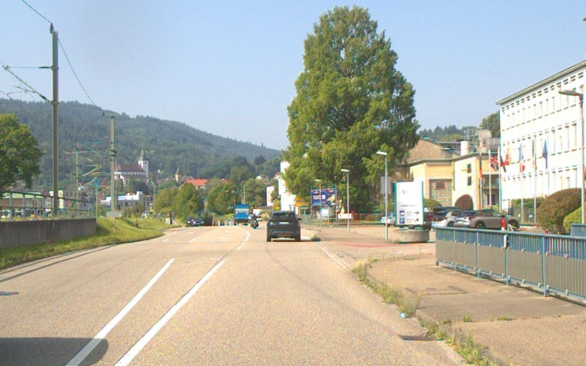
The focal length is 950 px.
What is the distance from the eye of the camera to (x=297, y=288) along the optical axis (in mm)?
20241

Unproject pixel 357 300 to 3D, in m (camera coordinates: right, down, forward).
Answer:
(1.21, 2.13, 17.91)

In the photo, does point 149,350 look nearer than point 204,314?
Yes

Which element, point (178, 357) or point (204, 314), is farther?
point (204, 314)

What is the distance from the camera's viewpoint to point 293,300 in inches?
699

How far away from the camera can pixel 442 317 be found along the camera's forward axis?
13089 millimetres

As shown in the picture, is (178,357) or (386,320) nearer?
(178,357)

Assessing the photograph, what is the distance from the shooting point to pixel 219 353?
10.7m

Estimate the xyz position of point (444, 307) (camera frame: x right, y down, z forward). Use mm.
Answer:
(2387, 1875, 14950)

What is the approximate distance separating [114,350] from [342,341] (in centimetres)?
289

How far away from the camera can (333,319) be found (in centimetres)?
1453

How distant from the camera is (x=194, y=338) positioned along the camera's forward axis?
11.9m

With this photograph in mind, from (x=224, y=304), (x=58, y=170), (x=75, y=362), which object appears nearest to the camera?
(x=75, y=362)

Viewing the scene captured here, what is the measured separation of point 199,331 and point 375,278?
389 inches

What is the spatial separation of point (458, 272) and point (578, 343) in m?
11.8

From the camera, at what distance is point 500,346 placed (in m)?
10.6

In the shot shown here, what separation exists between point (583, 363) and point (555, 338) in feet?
5.65

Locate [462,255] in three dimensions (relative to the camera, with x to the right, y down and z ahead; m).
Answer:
(3.90, 1.59, 21.81)

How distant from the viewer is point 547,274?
15.7 metres

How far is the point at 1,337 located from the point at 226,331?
10.1ft

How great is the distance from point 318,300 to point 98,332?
20.5 ft

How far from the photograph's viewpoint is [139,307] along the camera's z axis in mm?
15885

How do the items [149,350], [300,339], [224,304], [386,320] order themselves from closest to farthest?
[149,350]
[300,339]
[386,320]
[224,304]
